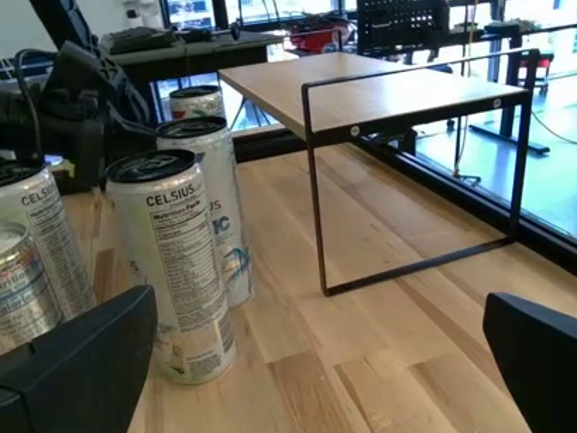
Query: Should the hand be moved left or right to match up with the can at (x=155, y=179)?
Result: Left, that's it.
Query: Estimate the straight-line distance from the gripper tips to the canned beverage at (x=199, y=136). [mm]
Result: Something like 245 millimetres.
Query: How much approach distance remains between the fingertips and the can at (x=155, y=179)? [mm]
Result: Approximately 151 millimetres.
